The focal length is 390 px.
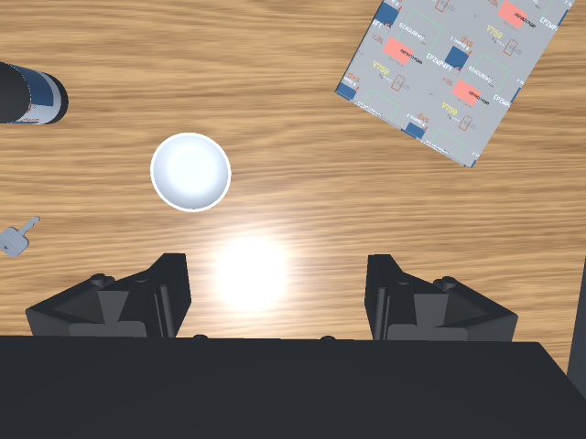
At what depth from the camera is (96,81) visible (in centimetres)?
39.3

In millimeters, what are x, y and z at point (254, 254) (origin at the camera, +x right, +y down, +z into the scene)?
(-45, 41, 445)

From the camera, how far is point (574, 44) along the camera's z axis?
16.32 inches

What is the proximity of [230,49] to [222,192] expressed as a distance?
0.146 meters

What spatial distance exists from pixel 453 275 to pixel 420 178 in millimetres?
128

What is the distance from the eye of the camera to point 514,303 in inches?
18.95

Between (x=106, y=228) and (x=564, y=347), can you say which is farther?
(x=564, y=347)

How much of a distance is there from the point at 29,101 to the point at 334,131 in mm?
286

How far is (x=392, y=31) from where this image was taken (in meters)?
0.384

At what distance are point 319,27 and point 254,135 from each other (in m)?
0.128

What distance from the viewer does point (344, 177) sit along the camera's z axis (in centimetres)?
43.2

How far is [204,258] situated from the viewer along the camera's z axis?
1.452 ft

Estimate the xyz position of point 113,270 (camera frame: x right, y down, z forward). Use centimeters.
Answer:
(-20.4, 5.8, 43.9)

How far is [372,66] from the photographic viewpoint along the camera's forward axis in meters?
0.391

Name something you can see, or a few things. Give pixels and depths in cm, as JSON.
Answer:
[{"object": "bowl", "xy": [190, 172], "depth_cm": 41.5}, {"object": "bottle", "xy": [30, 96], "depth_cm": 33.2}, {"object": "book", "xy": [449, 67], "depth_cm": 39.6}, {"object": "key", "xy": [16, 239], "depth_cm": 42.0}]

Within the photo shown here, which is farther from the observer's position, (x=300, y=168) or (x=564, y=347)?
(x=564, y=347)

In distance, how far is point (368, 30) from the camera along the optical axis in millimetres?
384

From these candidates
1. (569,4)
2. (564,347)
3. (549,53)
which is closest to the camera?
(569,4)
